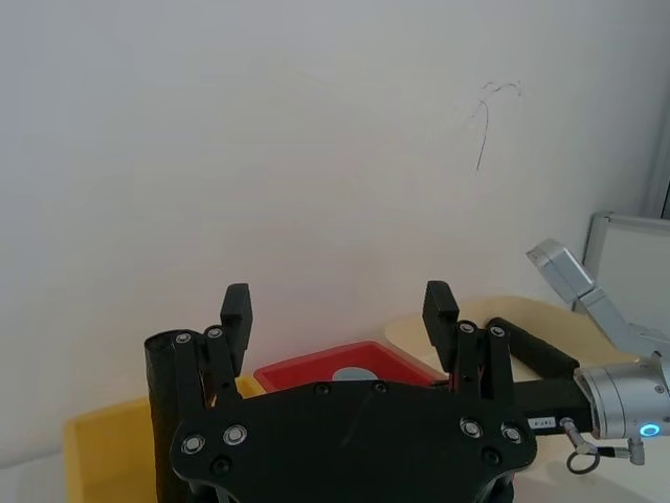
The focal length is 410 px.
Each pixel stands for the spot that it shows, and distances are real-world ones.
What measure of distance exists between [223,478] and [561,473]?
0.528 metres

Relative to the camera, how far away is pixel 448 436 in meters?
0.111

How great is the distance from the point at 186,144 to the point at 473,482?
415 mm

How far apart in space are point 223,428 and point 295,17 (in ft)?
1.562

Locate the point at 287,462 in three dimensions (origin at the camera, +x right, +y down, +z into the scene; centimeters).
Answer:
(-1.2, 5.3, 10.4)

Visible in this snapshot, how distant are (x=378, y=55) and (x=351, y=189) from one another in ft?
0.587

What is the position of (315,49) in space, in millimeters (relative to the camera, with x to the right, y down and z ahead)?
(-22, -243, 490)

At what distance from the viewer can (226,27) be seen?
42.7cm

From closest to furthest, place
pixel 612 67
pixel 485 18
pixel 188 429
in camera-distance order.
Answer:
pixel 188 429
pixel 485 18
pixel 612 67

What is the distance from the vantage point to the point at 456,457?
0.345ft

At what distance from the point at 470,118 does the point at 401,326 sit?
0.359 meters

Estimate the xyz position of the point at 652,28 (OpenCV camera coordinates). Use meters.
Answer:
(0.713, -0.502, 0.915)

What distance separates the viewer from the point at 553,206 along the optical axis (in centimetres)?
85.8

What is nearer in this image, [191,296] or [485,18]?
[191,296]

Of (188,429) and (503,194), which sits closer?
(188,429)

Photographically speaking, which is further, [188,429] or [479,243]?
[479,243]

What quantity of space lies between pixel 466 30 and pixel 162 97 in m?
0.461

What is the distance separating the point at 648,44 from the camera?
3.015 ft

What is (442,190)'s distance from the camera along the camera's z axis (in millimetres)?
671

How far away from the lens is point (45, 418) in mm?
397

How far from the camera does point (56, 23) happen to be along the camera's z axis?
35.0 cm

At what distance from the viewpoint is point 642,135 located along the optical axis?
3.295 ft

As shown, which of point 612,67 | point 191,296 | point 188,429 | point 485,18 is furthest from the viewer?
point 612,67
